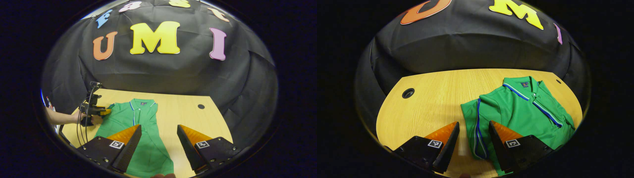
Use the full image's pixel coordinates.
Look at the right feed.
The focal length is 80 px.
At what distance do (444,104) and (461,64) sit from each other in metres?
0.217

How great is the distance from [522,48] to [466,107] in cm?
38.4

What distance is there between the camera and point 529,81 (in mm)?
263

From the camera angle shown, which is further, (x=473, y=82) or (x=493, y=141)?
(x=473, y=82)

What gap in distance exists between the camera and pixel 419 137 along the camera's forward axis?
0.063 m

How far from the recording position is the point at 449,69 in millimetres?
327

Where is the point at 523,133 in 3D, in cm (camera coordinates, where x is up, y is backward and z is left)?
(-10.6, -12.4, -10.5)

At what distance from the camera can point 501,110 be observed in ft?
0.573

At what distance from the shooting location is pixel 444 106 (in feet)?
0.568

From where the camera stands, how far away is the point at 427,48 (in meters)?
0.227

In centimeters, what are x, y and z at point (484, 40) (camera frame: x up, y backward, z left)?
(22.2, -24.5, -3.4)

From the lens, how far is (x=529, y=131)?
0.126 meters

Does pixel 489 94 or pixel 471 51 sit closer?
pixel 489 94

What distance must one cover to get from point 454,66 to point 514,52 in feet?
0.943

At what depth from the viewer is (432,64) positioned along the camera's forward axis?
290 mm

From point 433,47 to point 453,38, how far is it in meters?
0.090

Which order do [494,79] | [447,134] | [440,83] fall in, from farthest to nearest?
[494,79], [440,83], [447,134]

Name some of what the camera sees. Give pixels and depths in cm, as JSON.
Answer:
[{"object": "table", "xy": [436, 94], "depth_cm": 20.2}, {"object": "shirt", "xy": [515, 111], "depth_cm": 16.9}]
